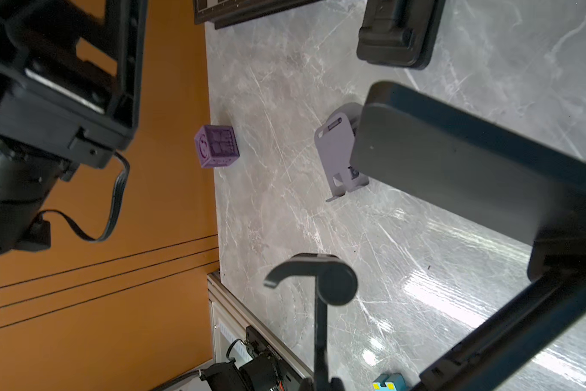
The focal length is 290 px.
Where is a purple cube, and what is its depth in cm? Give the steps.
Location: (215, 140)
Edge pixels: (197, 150), (236, 140)
Apparent size = sqrt((236 - 197)**2 + (150 - 140)**2) = 40 px
True size ~ 7.1 cm
Depth = focal length * true size / apparent size = 290 * 7.1 / 40 = 51.5 cm
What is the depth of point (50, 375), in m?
0.617
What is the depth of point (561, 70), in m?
0.201
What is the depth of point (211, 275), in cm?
77.6
